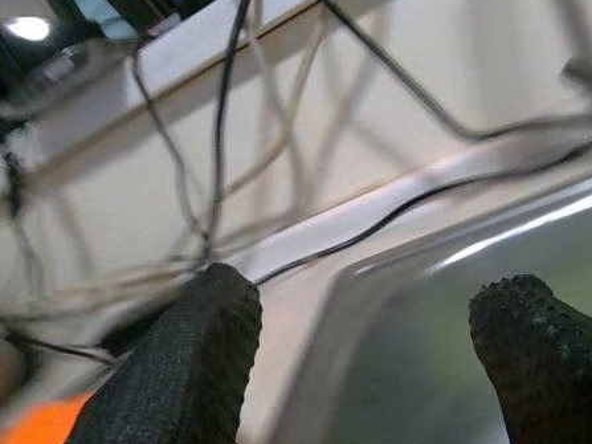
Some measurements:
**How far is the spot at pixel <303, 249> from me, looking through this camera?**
~51.8 centimetres.

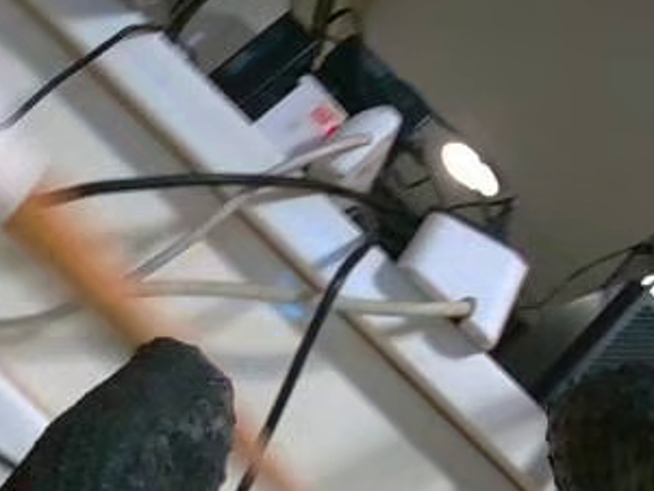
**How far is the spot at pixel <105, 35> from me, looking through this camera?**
~51.4 centimetres.

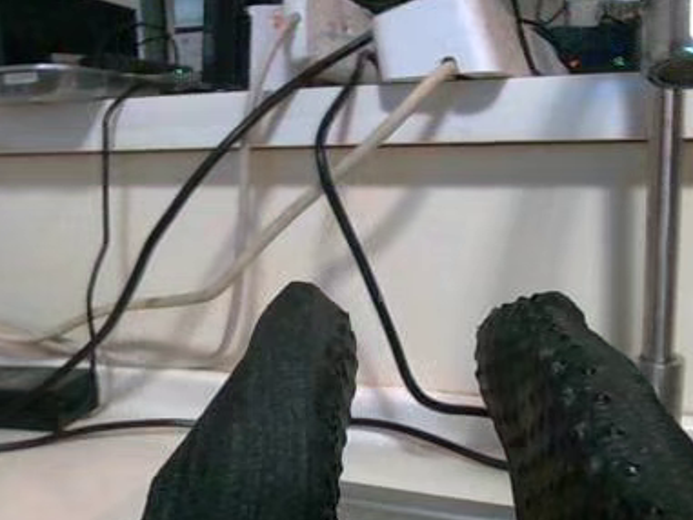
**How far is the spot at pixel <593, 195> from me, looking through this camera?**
~42.8 centimetres.

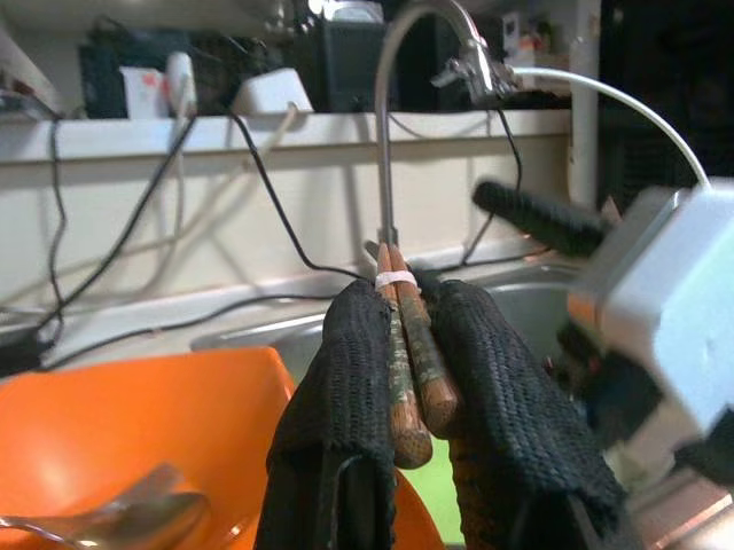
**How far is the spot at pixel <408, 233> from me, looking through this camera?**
~69.7 centimetres.

